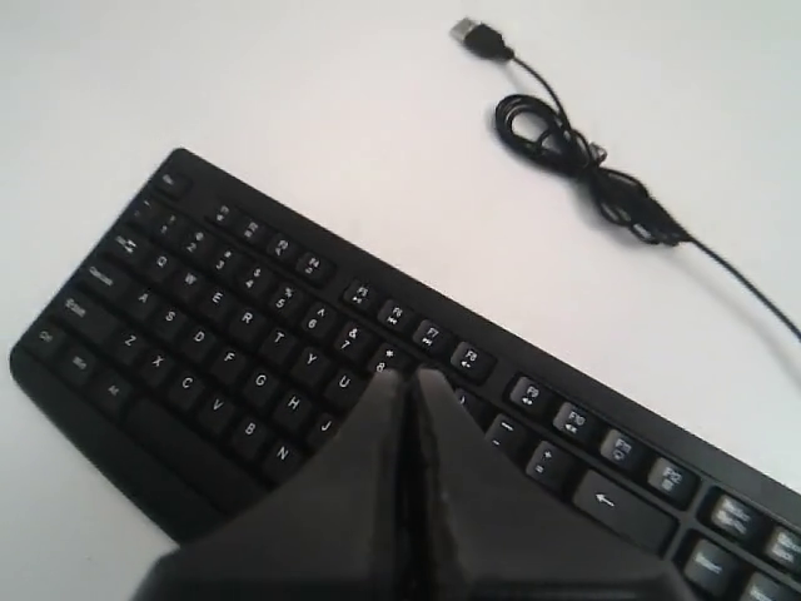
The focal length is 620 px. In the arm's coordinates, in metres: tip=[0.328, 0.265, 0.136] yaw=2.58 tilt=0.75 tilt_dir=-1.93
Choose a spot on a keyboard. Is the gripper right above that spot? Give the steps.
Keyboard: at (218, 334)
Where the gripper would land: (463, 486)
Gap right in the image ≈ -0.110 m
Gap up in the image ≈ 0.066 m
Image right, in the arm's axes = (cos(yaw), sin(yaw)) = (cos(2.58), sin(2.58)) = (-0.846, 0.533)
Image up, in the arm's axes = (-sin(yaw), cos(yaw)) = (-0.533, -0.846)
Move = gap right * image right + gap up * image up = -0.110 * (-0.846, 0.533) + 0.066 * (-0.533, -0.846) = (0.058, -0.114) m
Target = tip + move = (0.328, 0.265) + (0.058, -0.114) = (0.386, 0.151) m
Distance to move = sqrt(0.058^2 + (-0.114)^2) = 0.128 m
Lined up (within 0.02 m)? 0.128 >= 0.02, so no
